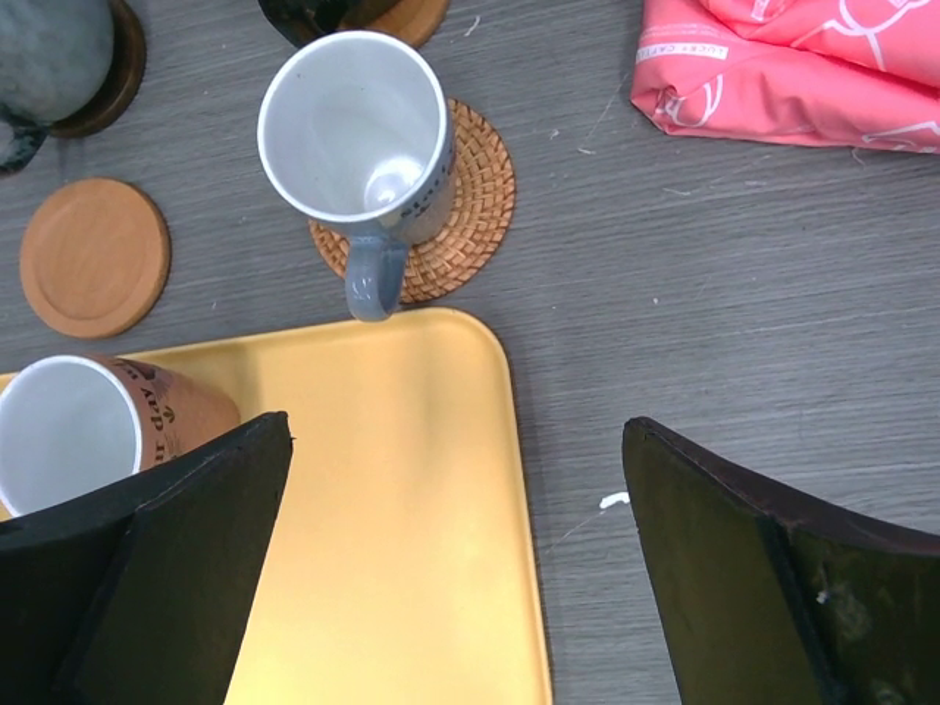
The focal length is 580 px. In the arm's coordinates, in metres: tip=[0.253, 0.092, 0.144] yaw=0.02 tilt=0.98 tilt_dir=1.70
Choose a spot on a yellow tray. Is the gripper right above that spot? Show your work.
Yellow tray: pixel (397, 595)
Where the gripper would land: (503, 421)
Offset right in the image ≈ -0.054 m
Offset up in the image ≈ -0.085 m
Image right, in the arm's axes = (cos(yaw), sin(yaw)) = (cos(0.02), sin(0.02)) = (1.000, 0.020)
Image up, in the arm's axes = (-sin(yaw), cos(yaw)) = (-0.020, 1.000)
Move = offset right * image right + offset up * image up = -0.054 * (1.000, 0.020) + (-0.085) * (-0.020, 1.000) = (-0.052, -0.086) m
New position = tip + move = (0.253, 0.092) + (-0.052, -0.086) = (0.201, 0.006) m
Length of the move = sqrt((-0.052)^2 + (-0.086)^2) = 0.100 m
Lined up (within 0.02 m)? 0.100 >= 0.02, so no
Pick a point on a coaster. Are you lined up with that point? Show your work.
Coaster: pixel (96, 243)
Where the gripper would land: (503, 421)
Offset right in the image ≈ -0.222 m
Offset up in the image ≈ 0.097 m
Image right, in the arm's axes = (cos(yaw), sin(yaw)) = (cos(0.02), sin(0.02)) = (1.000, 0.020)
Image up, in the arm's axes = (-sin(yaw), cos(yaw)) = (-0.020, 1.000)
Move = offset right * image right + offset up * image up = -0.222 * (1.000, 0.020) + 0.097 * (-0.020, 1.000) = (-0.224, 0.093) m
New position = tip + move = (0.253, 0.092) + (-0.224, 0.093) = (0.029, 0.185) m
Length of the move = sqrt((-0.224)^2 + 0.093^2) = 0.243 m
Lined up (within 0.02 m)? 0.243 >= 0.02, so no
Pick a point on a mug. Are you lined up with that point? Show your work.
Mug: pixel (354, 121)
Where the gripper would land: (503, 421)
Offset right in the image ≈ -0.057 m
Offset up in the image ≈ 0.129 m
Image right, in the arm's axes = (cos(yaw), sin(yaw)) = (cos(0.02), sin(0.02)) = (1.000, 0.020)
Image up, in the arm's axes = (-sin(yaw), cos(yaw)) = (-0.020, 1.000)
Move = offset right * image right + offset up * image up = -0.057 * (1.000, 0.020) + 0.129 * (-0.020, 1.000) = (-0.060, 0.128) m
New position = tip + move = (0.253, 0.092) + (-0.060, 0.128) = (0.193, 0.220) m
Length of the move = sqrt((-0.060)^2 + 0.128^2) = 0.141 m
Lined up (within 0.02 m)? 0.141 >= 0.02, so no
